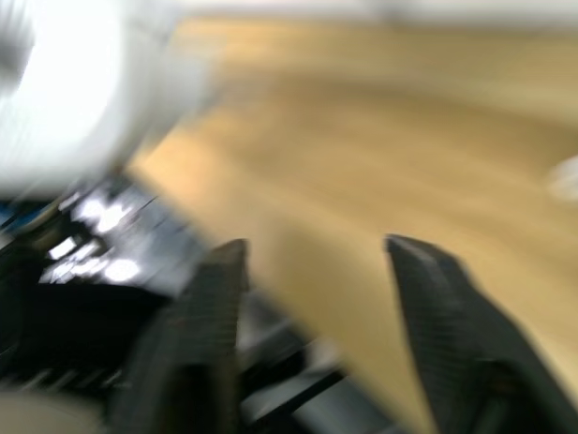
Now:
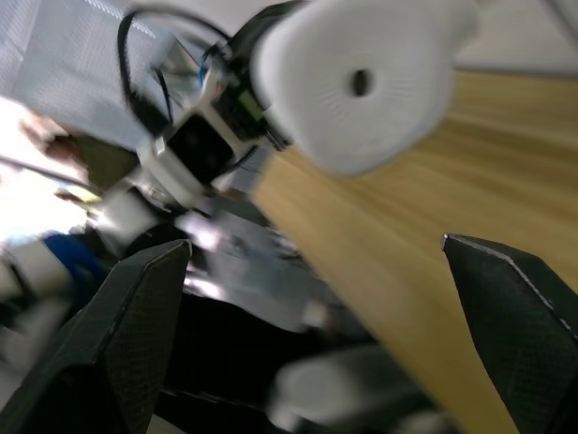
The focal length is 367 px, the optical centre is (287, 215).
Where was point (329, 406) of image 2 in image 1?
hidden
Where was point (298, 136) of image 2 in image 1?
moved
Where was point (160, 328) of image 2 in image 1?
on the gripper
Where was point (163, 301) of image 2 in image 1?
on the gripper
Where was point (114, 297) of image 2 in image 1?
on the gripper
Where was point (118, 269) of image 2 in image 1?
on the gripper
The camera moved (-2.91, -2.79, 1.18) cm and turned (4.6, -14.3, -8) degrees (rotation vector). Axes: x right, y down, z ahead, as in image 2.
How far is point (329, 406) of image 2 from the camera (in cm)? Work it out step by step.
Same point in image 1: hidden, so can't triangulate
Depth ~ 42.8 cm
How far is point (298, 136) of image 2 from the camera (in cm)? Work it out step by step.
Same point in image 1: it moved, so can't triangulate
Depth ~ 11.8 cm
